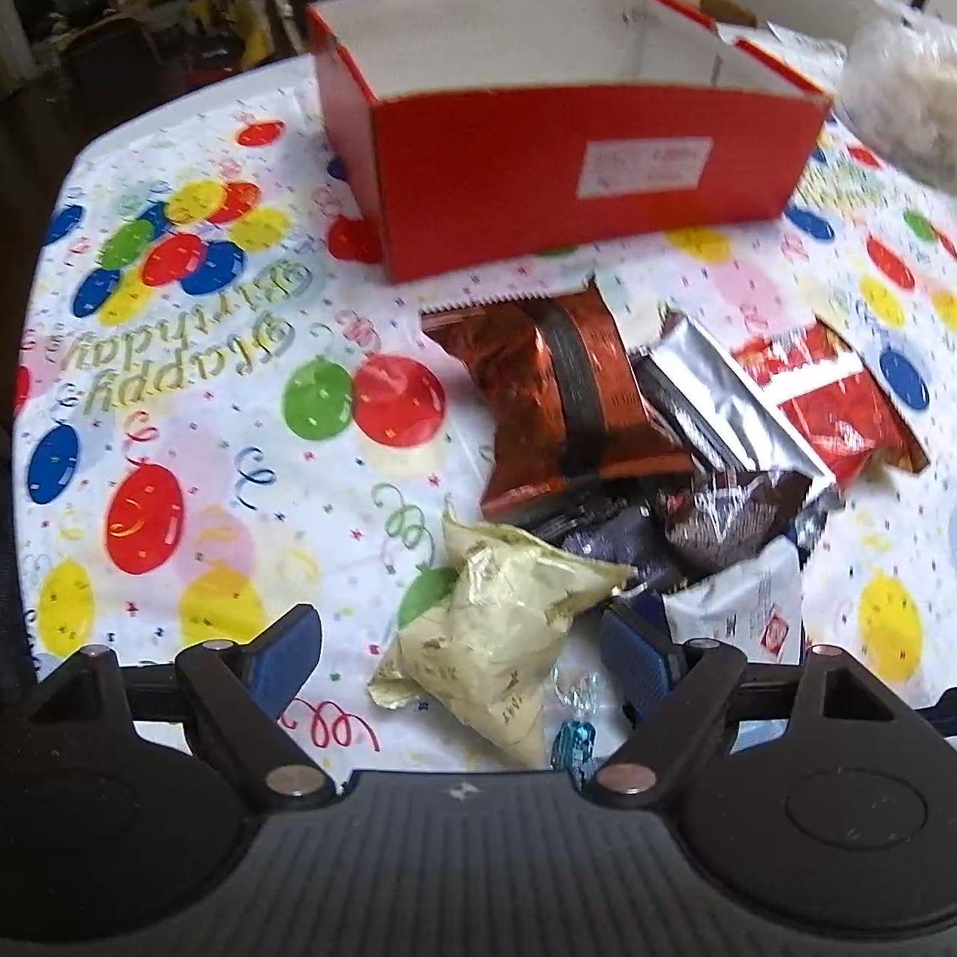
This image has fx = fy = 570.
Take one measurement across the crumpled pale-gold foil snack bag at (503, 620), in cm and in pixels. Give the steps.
Physical span ≈ 6.2 cm
Edge pixels: (458, 720), (540, 540)
Apparent span = √((540 − 458)² + (720 − 540)²) = 198 px
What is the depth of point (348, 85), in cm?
22.5
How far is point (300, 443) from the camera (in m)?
0.239
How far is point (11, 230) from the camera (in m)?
1.521
